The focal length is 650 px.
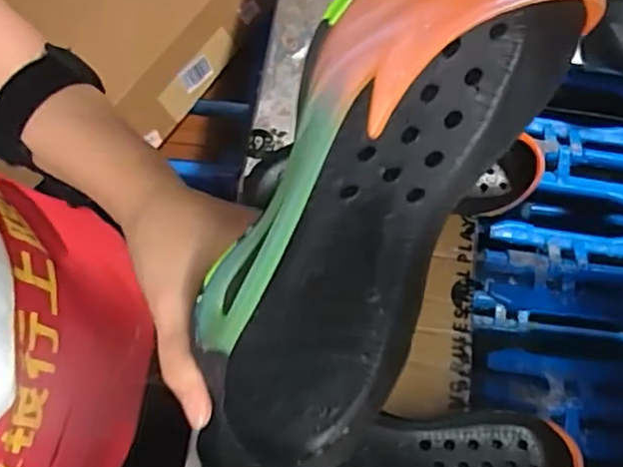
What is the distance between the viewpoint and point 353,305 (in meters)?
0.32

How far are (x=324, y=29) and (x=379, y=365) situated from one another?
197mm

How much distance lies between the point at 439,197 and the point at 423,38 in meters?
0.10

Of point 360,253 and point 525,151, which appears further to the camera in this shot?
point 525,151

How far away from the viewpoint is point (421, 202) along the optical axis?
273 millimetres

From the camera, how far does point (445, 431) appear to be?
51.6 centimetres

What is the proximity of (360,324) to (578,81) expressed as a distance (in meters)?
0.55

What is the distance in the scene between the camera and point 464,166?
0.26m

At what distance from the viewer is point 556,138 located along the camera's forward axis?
0.73 meters

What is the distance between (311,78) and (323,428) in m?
0.21

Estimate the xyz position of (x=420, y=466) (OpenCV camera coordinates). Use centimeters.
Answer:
(8.6, 18.1, 51.1)

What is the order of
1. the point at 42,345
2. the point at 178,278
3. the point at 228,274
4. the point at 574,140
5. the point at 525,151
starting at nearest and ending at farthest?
the point at 228,274
the point at 178,278
the point at 42,345
the point at 525,151
the point at 574,140

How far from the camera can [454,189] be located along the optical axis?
27.0 centimetres

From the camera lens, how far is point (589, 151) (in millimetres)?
729

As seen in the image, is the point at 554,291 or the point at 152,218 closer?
the point at 152,218

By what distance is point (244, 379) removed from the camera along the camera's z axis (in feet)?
1.04

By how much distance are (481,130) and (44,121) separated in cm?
22.6

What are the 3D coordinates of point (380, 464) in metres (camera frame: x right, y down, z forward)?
(0.056, 0.179, 0.514)

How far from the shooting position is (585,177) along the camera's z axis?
2.375 ft

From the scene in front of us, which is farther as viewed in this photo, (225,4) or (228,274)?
(225,4)

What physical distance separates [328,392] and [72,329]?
8.09 inches

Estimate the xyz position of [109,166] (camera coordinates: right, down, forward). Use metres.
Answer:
(-0.102, -0.035, 0.343)

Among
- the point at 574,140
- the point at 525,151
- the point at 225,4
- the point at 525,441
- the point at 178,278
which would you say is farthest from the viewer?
the point at 225,4
